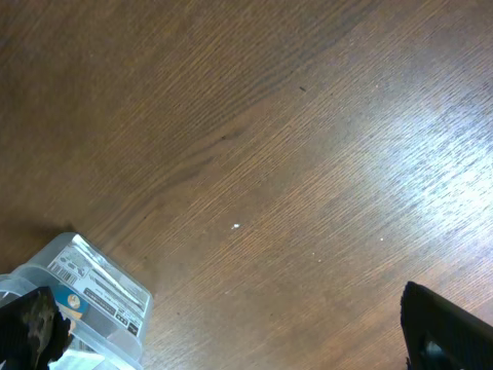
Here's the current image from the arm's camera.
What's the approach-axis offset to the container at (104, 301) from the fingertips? About 5.2 in.
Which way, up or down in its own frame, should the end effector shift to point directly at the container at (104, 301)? Down.
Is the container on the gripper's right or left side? Left.
